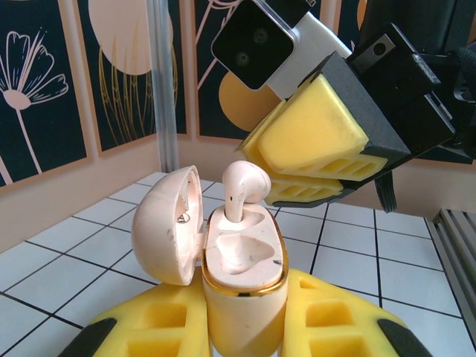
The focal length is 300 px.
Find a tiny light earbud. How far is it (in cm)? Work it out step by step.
Position in the image: (244, 186)
Edge pixels: (225, 202), (261, 168)
Span in the image = √((261 - 225)² + (202 - 168)²) = 50 px
Physical span ≈ 1.6 cm
Depth = focal length × physical span / span in the image = 300 × 1.6 / 50 = 9.6 cm
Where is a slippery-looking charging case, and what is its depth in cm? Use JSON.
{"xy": [238, 260], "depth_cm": 7.9}
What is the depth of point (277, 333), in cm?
7.1
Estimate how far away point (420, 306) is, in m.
0.40
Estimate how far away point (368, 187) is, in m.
0.71
